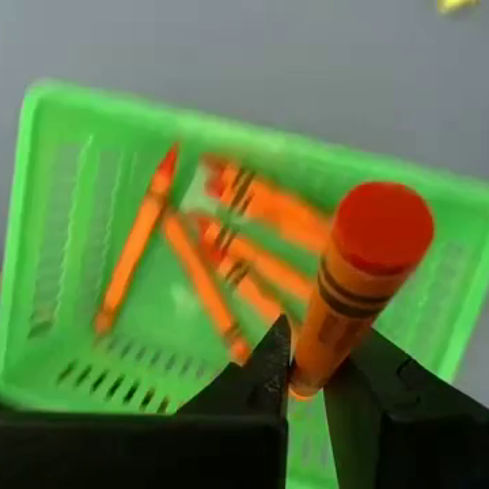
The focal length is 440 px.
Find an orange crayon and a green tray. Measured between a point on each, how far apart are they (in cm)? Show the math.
Orange crayon: pixel (152, 208), depth ≈ 18.5 cm
Green tray: pixel (98, 136), depth ≈ 17.0 cm
Difference in the image plane ≈ 3.2 cm
Depth difference = 18.5 - 17.0 = 1.5 cm
Distance = √(difference in the image plane² + depth difference²) = √(3.2² + 1.5²) = 3.5 cm
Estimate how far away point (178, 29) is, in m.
0.18
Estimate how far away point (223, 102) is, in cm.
18.8
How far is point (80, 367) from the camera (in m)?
0.18
